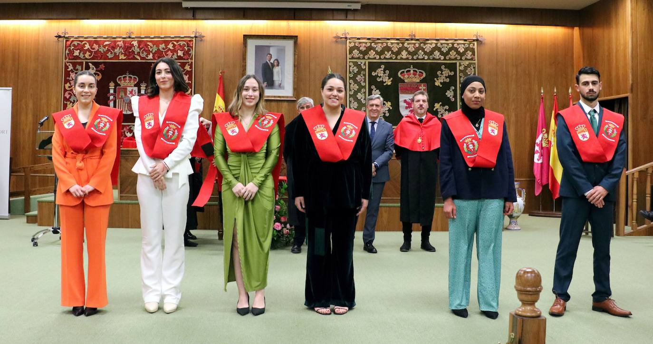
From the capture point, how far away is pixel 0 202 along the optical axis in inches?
328

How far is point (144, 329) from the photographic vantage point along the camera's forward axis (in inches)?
114

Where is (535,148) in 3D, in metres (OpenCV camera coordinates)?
(3.54, -0.40, 9.18)

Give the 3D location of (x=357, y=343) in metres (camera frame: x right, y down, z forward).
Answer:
(0.15, 0.85, 2.68)

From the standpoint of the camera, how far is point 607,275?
330 centimetres

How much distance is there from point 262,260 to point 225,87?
6.63 metres

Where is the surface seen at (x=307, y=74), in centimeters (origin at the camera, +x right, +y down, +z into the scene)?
(-32, -168, 940)

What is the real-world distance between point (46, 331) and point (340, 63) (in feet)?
24.0

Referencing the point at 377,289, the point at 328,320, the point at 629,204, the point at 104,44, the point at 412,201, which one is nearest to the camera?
the point at 328,320

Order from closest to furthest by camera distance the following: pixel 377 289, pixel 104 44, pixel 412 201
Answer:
1. pixel 377 289
2. pixel 412 201
3. pixel 104 44

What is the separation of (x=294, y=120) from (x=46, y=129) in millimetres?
7350

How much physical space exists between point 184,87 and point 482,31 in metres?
7.45

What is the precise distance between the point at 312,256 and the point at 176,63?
1416mm

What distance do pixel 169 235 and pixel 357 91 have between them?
6502 mm

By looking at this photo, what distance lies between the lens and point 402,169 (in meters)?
5.68

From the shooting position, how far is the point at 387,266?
186 inches

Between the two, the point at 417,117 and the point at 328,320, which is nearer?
the point at 328,320

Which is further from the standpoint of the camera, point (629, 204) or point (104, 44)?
point (104, 44)

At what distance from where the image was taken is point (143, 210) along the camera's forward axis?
3.19 meters

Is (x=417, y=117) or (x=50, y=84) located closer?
(x=417, y=117)

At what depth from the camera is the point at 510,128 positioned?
31.3 ft

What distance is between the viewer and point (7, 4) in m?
9.38

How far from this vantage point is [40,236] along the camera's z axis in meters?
5.79
